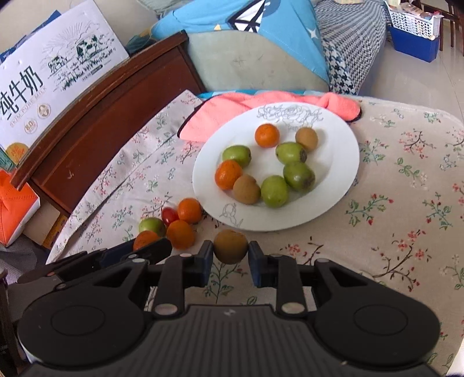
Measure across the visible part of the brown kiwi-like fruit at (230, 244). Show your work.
Real span ≈ 2.2 cm
Edge pixels: (224, 263), (235, 231)
Span in pixels = sqrt((235 - 224)^2 + (263 - 231)^2) = 34 px
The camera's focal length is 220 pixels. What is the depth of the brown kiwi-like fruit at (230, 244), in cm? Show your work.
Distance = focal length * real span / span in pixels = 220 * 2.2 / 34 = 14.2 cm
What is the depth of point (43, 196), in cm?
31.4
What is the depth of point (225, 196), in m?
0.243
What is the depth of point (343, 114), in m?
0.251
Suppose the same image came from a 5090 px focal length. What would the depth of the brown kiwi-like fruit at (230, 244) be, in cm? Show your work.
Distance = focal length * real span / span in pixels = 5090 * 2.2 / 34 = 329.4 cm
